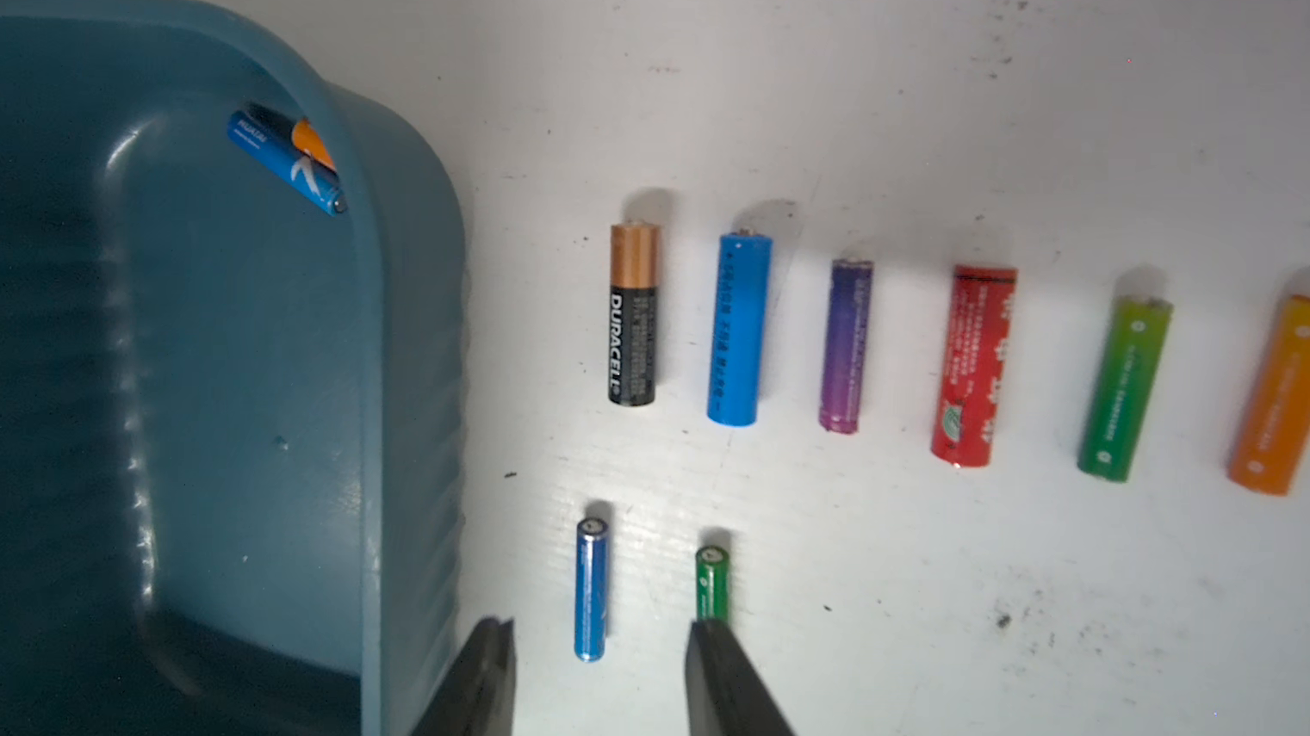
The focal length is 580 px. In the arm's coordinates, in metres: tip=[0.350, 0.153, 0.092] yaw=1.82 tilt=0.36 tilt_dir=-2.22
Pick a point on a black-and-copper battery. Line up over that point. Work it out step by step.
Black-and-copper battery: pixel (634, 312)
Going straight down, the gripper lands at: (652, 447)
Error right in the picture ≈ -0.005 m
Error up in the picture ≈ 0.041 m
Picture right, in the arm's axes = (cos(yaw), sin(yaw)) = (cos(1.82), sin(1.82)) = (-0.247, 0.969)
Picture up, in the arm's axes = (-sin(yaw), cos(yaw)) = (-0.969, -0.247)
Move = error right × picture right + error up × picture up = -0.005 × (-0.247, 0.969) + 0.041 × (-0.969, -0.247) = (-0.038, -0.015) m
Goal = tip + move = (0.350, 0.153) + (-0.038, -0.015) = (0.312, 0.138) m
Distance to move = √((-0.038)² + (-0.015)²) = 0.041 m
Lined up already (within 0.02 m)? 0.041 ≥ 0.02, so no
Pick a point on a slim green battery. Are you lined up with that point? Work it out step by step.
Slim green battery: pixel (711, 581)
Going straight down, the gripper lands at: (652, 447)
Error right in the picture ≈ 0.020 m
Error up in the picture ≈ -0.035 m
Picture right, in the arm's axes = (cos(yaw), sin(yaw)) = (cos(1.82), sin(1.82)) = (-0.247, 0.969)
Picture up, in the arm's axes = (-sin(yaw), cos(yaw)) = (-0.969, -0.247)
Move = error right × picture right + error up × picture up = 0.020 × (-0.247, 0.969) + (-0.035) × (-0.969, -0.247) = (0.029, 0.028) m
Goal = tip + move = (0.350, 0.153) + (0.029, 0.028) = (0.379, 0.181) m
Distance to move = √(0.029² + 0.028²) = 0.040 m
Lined up (within 0.02 m)? 0.040 ≥ 0.02, so no
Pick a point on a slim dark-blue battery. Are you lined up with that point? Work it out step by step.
Slim dark-blue battery: pixel (589, 588)
Going straight down, the gripper lands at: (652, 447)
Error right in the picture ≈ -0.018 m
Error up in the picture ≈ -0.043 m
Picture right, in the arm's axes = (cos(yaw), sin(yaw)) = (cos(1.82), sin(1.82)) = (-0.247, 0.969)
Picture up, in the arm's axes = (-sin(yaw), cos(yaw)) = (-0.969, -0.247)
Move = error right × picture right + error up × picture up = -0.018 × (-0.247, 0.969) + (-0.043) × (-0.969, -0.247) = (0.046, -0.007) m
Goal = tip + move = (0.350, 0.153) + (0.046, -0.007) = (0.396, 0.146) m
Distance to move = √(0.046² + (-0.007)²) = 0.047 m
Lined up (within 0.02 m)? 0.047 ≥ 0.02, so no
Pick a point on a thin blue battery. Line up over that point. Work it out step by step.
Thin blue battery: pixel (286, 161)
Going straight down, the gripper lands at: (652, 447)
Error right in the picture ≈ -0.113 m
Error up in the picture ≈ 0.079 m
Picture right, in the arm's axes = (cos(yaw), sin(yaw)) = (cos(1.82), sin(1.82)) = (-0.247, 0.969)
Picture up, in the arm's axes = (-sin(yaw), cos(yaw)) = (-0.969, -0.247)
Move = error right × picture right + error up × picture up = -0.113 × (-0.247, 0.969) + 0.079 × (-0.969, -0.247) = (-0.049, -0.129) m
Goal = tip + move = (0.350, 0.153) + (-0.049, -0.129) = (0.301, 0.024) m
Distance to move = √((-0.049)² + (-0.129)²) = 0.138 m
Lined up already (within 0.02 m)? 0.138 ≥ 0.02, so no
